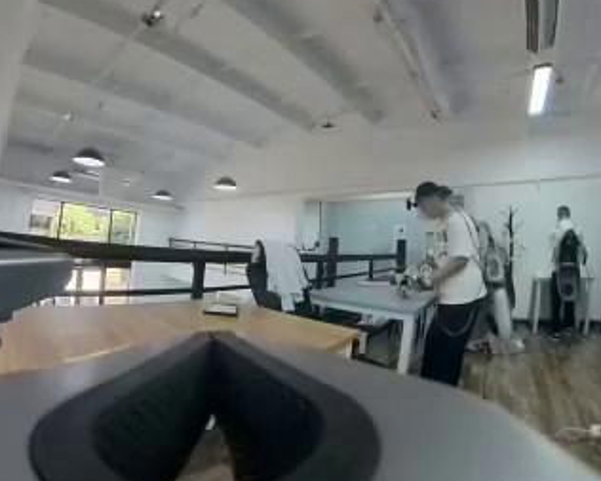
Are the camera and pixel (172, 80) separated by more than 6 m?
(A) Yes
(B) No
(B) No
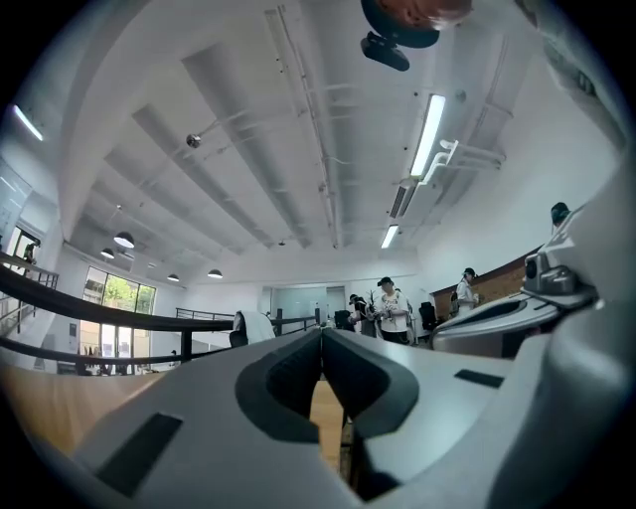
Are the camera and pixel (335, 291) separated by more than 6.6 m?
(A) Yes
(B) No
(B) No
